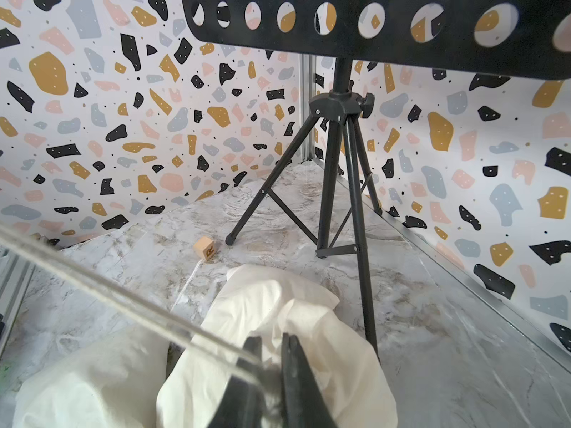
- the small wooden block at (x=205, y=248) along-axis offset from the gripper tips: 0.321 m.
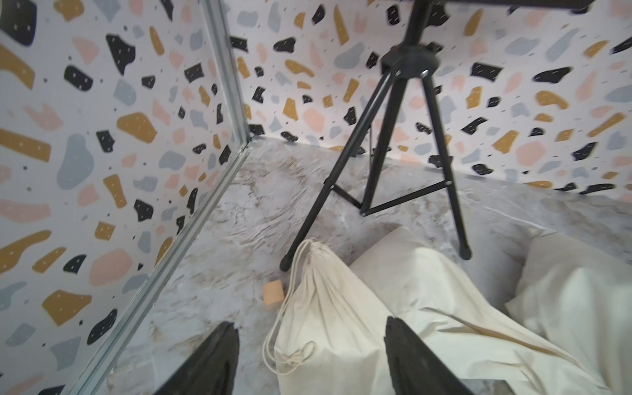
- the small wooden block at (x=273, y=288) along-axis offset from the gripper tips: 0.181 m.
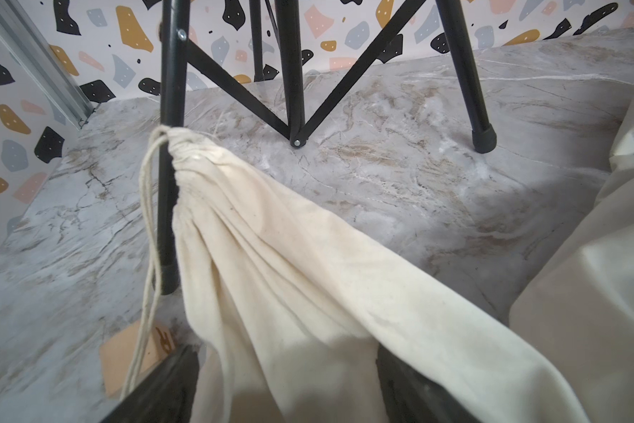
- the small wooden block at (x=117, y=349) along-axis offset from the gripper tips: 0.032 m.
